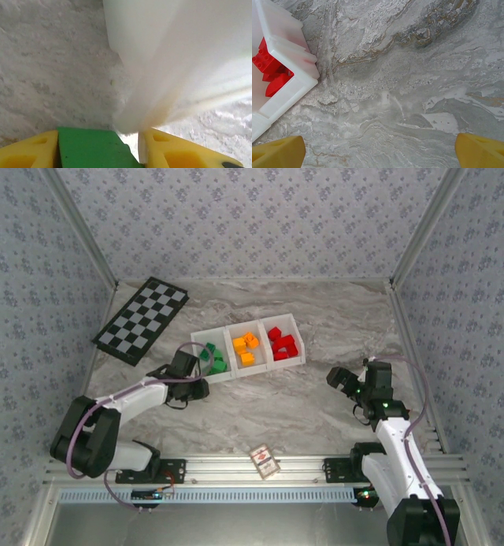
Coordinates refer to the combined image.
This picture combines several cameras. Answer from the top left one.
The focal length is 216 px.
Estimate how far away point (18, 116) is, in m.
0.09
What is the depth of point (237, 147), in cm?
12.6
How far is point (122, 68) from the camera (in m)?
0.10
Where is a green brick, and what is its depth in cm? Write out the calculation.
Location: (97, 162)
Endpoints: (60, 159), (136, 159)
Size in the image = 136 - 60 = 76 px
Real size ~ 2.8 cm
Distance = focal length * real size / size in the image = 216 * 2.8 / 76 = 8.0 cm
